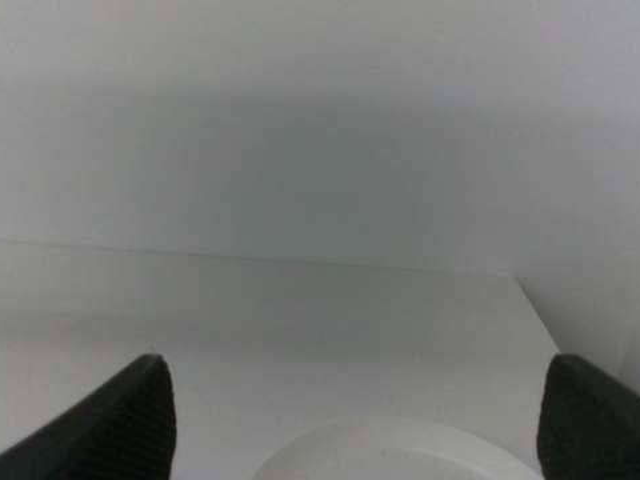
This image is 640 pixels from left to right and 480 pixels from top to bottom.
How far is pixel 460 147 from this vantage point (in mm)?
625

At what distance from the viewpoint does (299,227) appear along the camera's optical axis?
664mm

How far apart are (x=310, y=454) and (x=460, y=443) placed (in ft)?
0.317

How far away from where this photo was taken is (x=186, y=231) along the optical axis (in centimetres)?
67.0

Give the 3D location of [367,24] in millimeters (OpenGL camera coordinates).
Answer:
(45, 207, -580)

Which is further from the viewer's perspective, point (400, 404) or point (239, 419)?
point (400, 404)

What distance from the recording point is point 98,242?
0.677 metres

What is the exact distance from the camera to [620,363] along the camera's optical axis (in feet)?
2.347

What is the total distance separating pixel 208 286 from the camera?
59.7 centimetres

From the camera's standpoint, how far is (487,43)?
0.584 m

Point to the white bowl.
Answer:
(382,451)

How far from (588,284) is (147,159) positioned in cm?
50.7

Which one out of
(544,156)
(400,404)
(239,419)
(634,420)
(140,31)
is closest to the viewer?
(634,420)

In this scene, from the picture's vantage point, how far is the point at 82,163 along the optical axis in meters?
0.640

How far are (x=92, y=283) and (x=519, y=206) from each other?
0.445 metres

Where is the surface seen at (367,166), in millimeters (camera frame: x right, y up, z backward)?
(50, 78, -635)

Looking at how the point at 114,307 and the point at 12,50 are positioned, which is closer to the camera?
the point at 114,307

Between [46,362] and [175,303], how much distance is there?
129 mm
